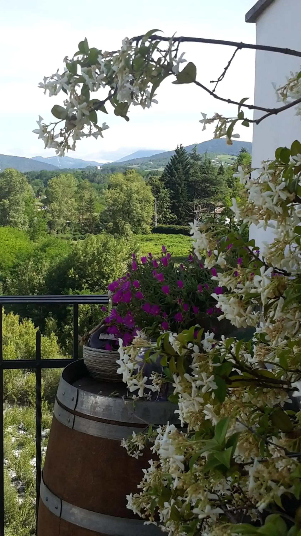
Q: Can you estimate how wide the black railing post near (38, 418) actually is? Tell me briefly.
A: 2 centimeters
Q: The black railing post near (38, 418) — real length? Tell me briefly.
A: It's 86 centimeters long.
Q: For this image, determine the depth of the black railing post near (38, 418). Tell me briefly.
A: Somewhere near 320 centimeters.
